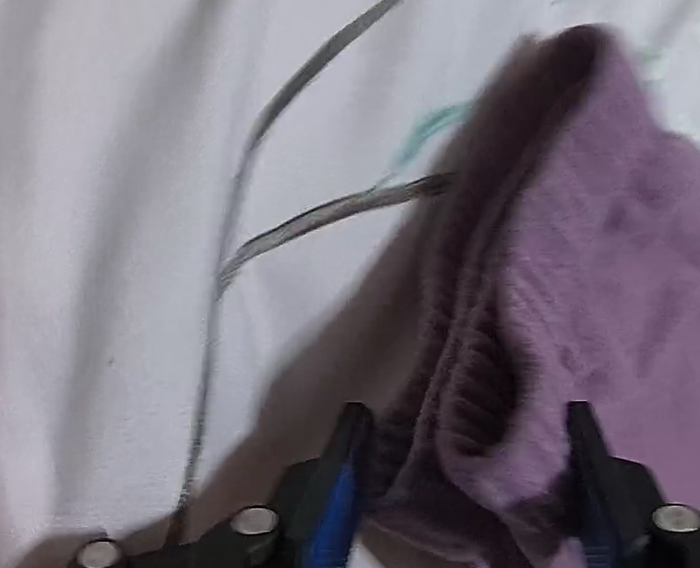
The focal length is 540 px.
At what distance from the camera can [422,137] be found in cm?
13.3

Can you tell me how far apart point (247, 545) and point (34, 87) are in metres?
0.088

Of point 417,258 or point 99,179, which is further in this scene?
point 417,258

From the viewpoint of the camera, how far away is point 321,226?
0.121 metres

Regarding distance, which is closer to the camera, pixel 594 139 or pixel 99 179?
pixel 99 179

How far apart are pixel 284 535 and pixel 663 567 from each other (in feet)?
0.187

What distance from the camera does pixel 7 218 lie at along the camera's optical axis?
0.087m

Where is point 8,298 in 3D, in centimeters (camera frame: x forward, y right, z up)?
(8.8, -6.6, -0.3)

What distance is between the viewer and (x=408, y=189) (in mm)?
132

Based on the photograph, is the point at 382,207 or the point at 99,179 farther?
the point at 382,207

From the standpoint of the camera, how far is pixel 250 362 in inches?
4.53

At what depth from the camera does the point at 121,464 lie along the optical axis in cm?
10.0

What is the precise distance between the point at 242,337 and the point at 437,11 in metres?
0.096

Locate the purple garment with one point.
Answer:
(616, 270)

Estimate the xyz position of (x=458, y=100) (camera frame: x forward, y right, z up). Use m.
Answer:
(0.137, 0.028, 0.049)

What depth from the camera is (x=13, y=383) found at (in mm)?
89

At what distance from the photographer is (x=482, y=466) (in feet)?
0.306

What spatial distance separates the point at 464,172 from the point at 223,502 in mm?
99
